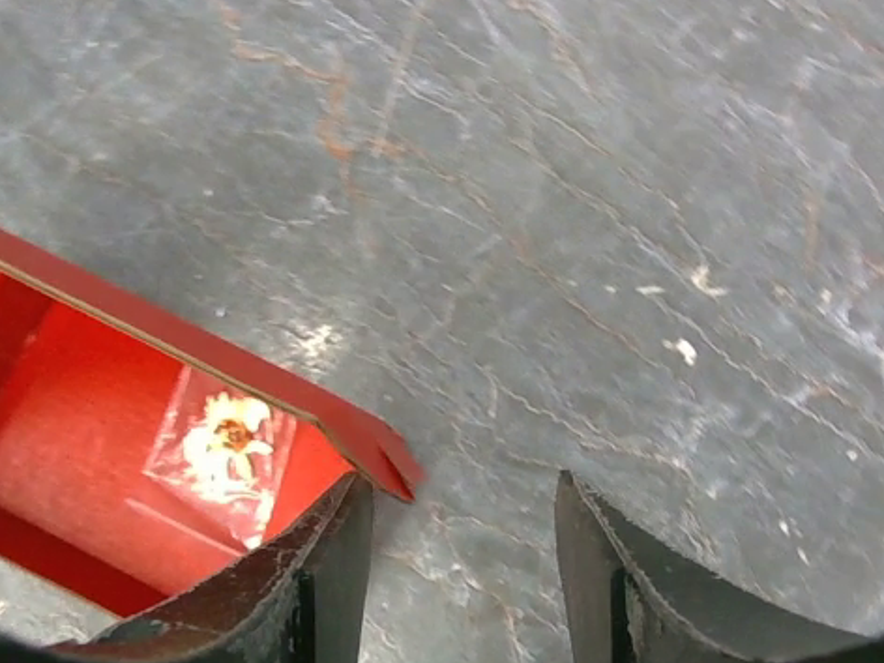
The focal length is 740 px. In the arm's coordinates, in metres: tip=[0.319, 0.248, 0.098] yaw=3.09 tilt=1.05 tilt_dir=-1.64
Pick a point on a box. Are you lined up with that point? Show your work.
Box: pixel (23, 437)
Spot straight below the gripper: (457, 501)
Offset right in the image ~ -0.137 m
Offset up in the image ~ 0.022 m
Image right, in the arm's axes = (cos(yaw), sin(yaw)) = (cos(3.09), sin(3.09)) = (-0.999, 0.052)
Image up, in the arm's axes = (-sin(yaw), cos(yaw)) = (-0.052, -0.999)
Move = offset right * image right + offset up * image up = -0.137 * (-0.999, 0.052) + 0.022 * (-0.052, -0.999) = (0.136, -0.029) m
Goal = tip + move = (0.319, 0.248) + (0.136, -0.029) = (0.455, 0.219) m
Distance to move = sqrt(0.136**2 + (-0.029)**2) = 0.139 m
Lined up (within 0.02 m)? 0.139 >= 0.02, so no
